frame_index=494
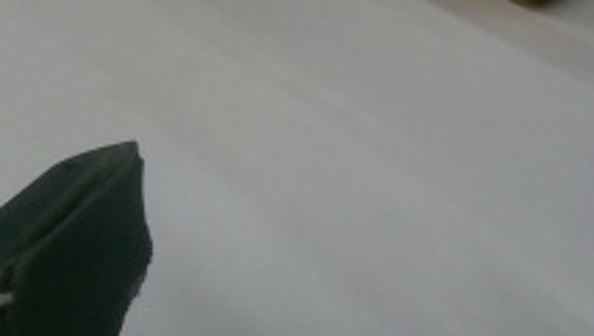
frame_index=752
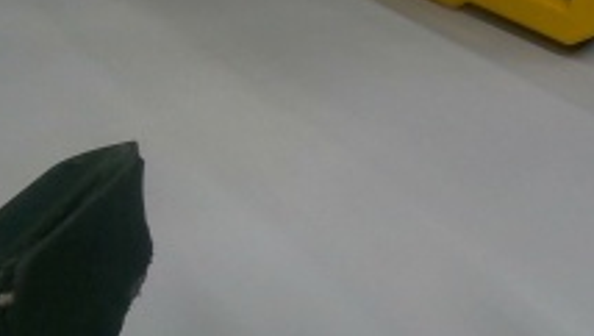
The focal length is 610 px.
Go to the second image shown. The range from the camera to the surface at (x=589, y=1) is 25.9cm.
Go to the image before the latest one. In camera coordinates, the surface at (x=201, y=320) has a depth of 15.3cm.
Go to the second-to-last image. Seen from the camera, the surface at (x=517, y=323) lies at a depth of 15.5cm.
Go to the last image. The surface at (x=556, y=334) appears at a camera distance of 16.6cm.
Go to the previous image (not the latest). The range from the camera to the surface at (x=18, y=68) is 22.5cm.
